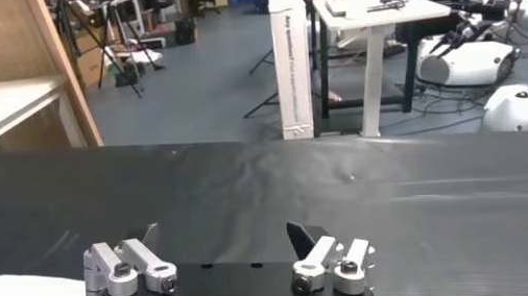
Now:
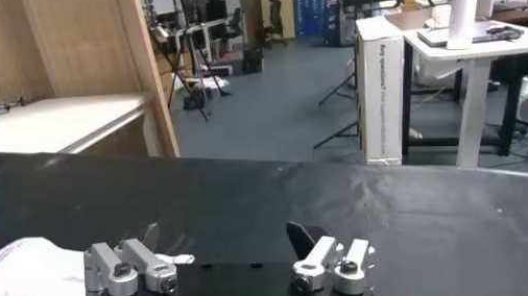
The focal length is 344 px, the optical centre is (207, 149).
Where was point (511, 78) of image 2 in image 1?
[410, 41]
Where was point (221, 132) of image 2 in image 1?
[155, 108]
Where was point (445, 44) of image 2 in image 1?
[344, 13]
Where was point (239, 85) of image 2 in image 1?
[172, 58]
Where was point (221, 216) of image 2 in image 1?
[109, 207]
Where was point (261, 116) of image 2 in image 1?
[194, 88]
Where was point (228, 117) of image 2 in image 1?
[161, 91]
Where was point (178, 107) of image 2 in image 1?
[111, 85]
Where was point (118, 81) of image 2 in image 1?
[29, 64]
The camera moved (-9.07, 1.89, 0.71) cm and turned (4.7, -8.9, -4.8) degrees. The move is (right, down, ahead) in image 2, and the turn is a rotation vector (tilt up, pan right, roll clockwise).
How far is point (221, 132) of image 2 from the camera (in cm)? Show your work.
Match in image 1: (155, 108)
Lens distortion: small
With the camera's turn undone = (155, 108) rotated by (-4.7, 8.9, 4.8) degrees = (211, 135)
Shift in x = 211 − 221 = -10 px
Pixels from centre = 211 − 207 = 4 px
Depth = (focal length × move right − pixels from centre × move ahead) / shift = (344 × (-9.07) − 4 × 0.71) / (-10) = (-3120.08 − 2.84) / (-10) = -3122.92 / (-10) = 312.3 cm
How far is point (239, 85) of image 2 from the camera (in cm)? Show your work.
Match in image 1: (172, 58)
Lens distortion: small
With the camera's turn undone = (172, 58) rotated by (-4.7, 8.9, 4.8) degrees = (232, 87)
Shift in x = 232 − 239 = -7 px, too small to triangulate
Estimated depth ≈ 453.3 cm
